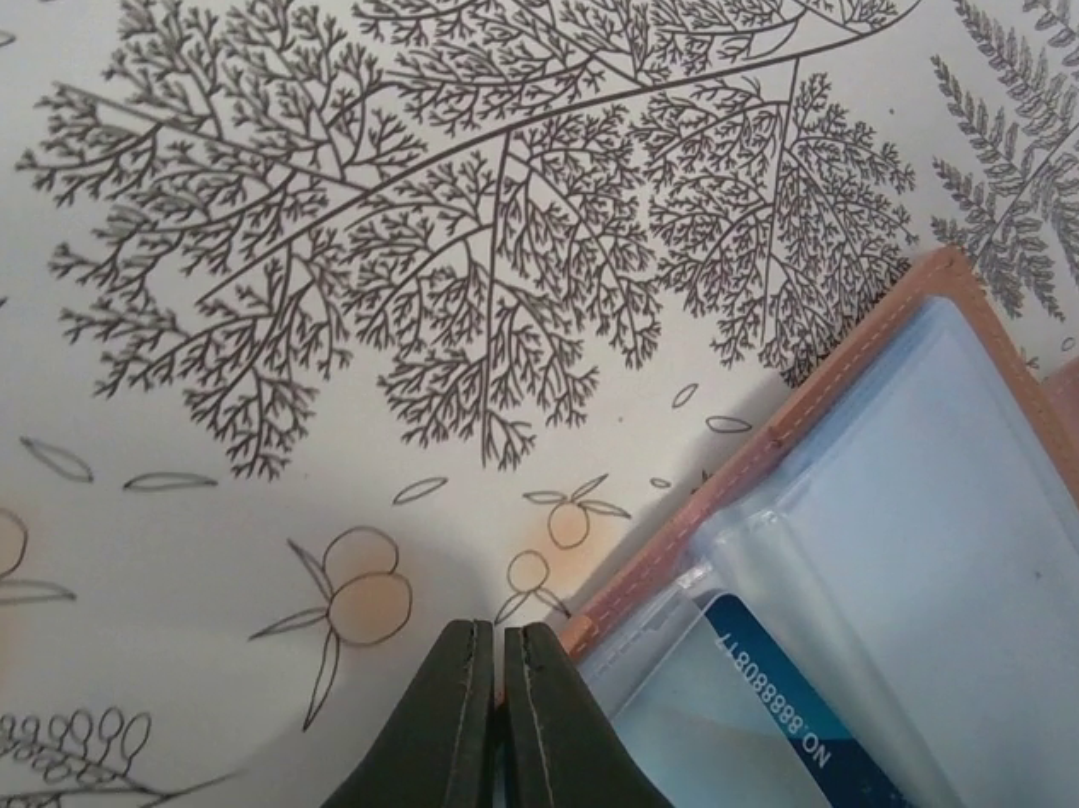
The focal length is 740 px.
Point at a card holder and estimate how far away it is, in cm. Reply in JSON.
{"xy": [897, 525], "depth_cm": 11.7}
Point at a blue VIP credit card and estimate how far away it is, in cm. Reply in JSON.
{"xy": [848, 774], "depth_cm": 10.8}
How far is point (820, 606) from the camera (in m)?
0.111
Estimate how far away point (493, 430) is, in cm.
10.2
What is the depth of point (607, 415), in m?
0.110
